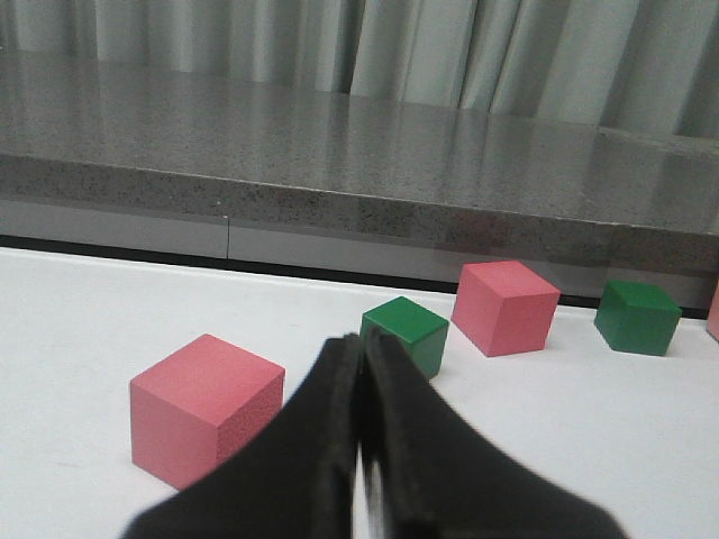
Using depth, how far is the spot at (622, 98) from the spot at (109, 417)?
116.8 centimeters
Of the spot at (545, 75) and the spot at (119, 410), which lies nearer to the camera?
The spot at (119, 410) is nearer.
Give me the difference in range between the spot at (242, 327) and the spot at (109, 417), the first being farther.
Approximately 11.0 centimeters.
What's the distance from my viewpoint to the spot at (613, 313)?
It's 50.2 centimeters away.
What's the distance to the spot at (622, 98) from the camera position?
Somewhere near 117.9 centimeters.
